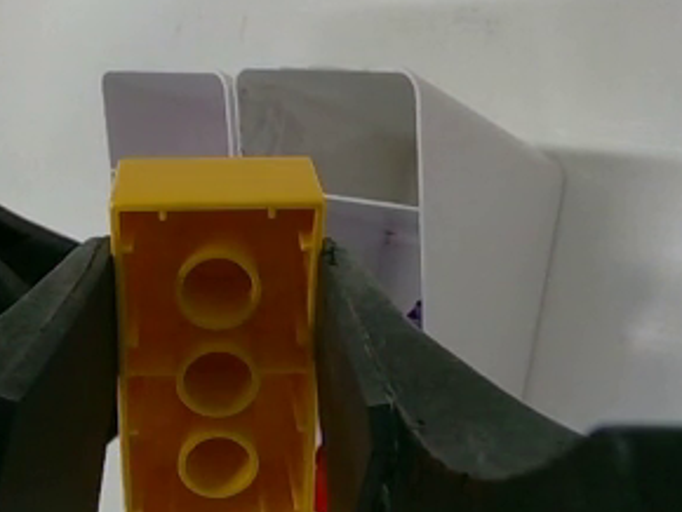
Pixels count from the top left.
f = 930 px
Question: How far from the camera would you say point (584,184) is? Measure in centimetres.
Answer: around 43.2 centimetres

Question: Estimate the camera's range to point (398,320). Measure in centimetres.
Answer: around 10.9 centimetres

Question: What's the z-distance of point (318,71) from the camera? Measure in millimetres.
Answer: around 362 millimetres

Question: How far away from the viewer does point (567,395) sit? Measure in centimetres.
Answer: around 42.2 centimetres

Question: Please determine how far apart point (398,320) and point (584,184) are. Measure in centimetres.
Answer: around 34.3 centimetres

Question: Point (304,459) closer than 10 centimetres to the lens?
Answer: no

